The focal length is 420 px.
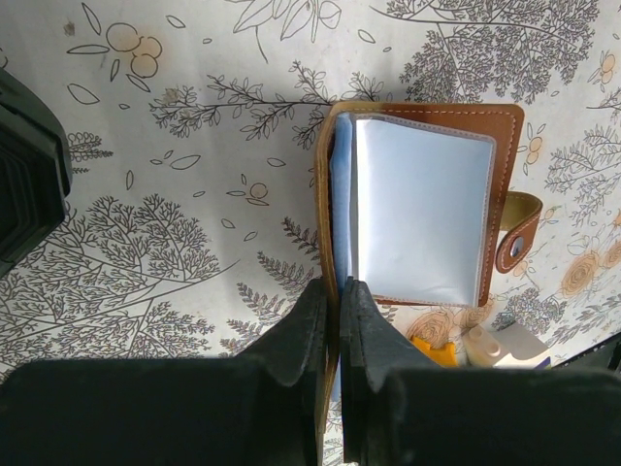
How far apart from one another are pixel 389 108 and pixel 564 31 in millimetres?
116

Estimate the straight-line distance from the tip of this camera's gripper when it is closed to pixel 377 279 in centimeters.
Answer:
2.3

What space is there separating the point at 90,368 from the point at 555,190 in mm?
285

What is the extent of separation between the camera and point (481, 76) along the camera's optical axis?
0.643 ft

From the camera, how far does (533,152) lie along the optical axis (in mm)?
233

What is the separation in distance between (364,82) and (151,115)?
85 mm

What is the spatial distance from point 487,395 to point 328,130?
4.75 inches

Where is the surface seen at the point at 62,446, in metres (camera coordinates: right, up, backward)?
(-0.017, -0.015, -0.030)

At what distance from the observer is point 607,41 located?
0.709 feet

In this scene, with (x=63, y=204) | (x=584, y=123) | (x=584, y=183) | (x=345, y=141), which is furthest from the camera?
(x=584, y=183)

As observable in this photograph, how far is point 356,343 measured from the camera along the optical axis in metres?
0.086

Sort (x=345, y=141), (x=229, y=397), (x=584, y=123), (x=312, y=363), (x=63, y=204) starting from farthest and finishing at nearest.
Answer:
(x=584, y=123) → (x=345, y=141) → (x=63, y=204) → (x=312, y=363) → (x=229, y=397)

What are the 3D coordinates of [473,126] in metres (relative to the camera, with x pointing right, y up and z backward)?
(0.066, 0.043, -0.164)

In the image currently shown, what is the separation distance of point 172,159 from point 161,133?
10mm

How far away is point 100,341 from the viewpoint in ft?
0.604

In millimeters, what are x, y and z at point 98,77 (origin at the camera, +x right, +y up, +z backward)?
(-68, 51, -141)

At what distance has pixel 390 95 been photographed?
0.183 metres

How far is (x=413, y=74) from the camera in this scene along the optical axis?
0.182 meters

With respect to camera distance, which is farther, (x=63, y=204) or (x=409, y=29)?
(x=409, y=29)

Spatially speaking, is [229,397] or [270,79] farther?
[270,79]

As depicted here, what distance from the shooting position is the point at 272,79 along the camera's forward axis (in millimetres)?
161

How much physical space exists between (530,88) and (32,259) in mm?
239

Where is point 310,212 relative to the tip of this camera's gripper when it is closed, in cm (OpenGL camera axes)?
(-0.9, 3.0, -4.6)

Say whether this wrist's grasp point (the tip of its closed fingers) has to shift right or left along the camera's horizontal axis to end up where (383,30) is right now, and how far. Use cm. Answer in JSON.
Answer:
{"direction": "right", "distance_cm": 2.0}

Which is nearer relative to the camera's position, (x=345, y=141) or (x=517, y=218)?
(x=345, y=141)

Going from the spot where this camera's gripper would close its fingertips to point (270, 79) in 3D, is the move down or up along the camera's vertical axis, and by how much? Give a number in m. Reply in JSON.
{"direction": "up", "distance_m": 0.079}

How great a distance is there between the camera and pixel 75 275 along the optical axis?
0.549ft
